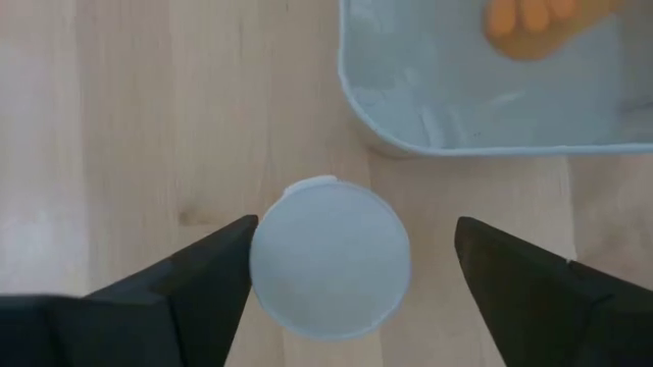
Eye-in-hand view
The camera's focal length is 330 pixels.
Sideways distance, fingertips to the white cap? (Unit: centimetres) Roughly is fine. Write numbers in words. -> left by one centimetre
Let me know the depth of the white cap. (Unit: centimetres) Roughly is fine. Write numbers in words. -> nine centimetres
